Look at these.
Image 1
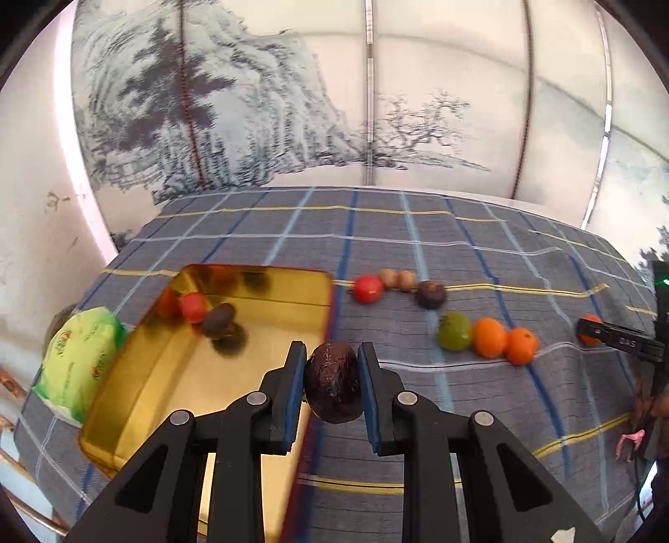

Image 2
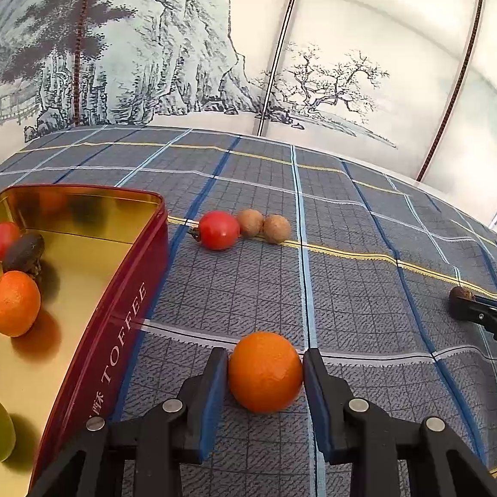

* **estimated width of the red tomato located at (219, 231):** 3.2 cm
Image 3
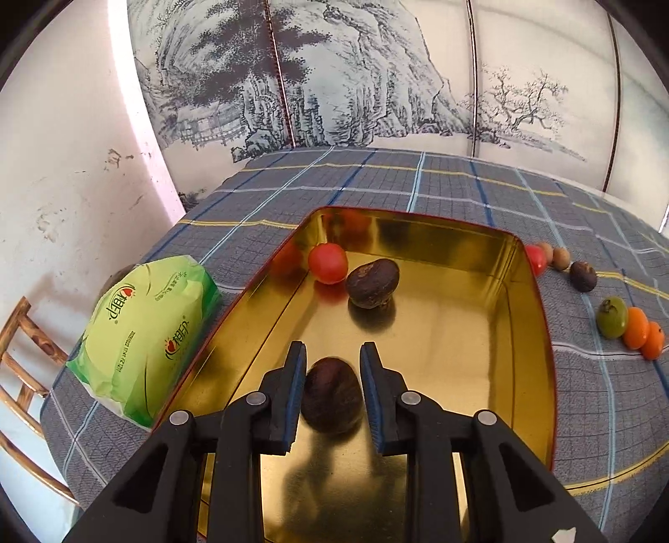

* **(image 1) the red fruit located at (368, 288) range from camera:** 27.0 cm
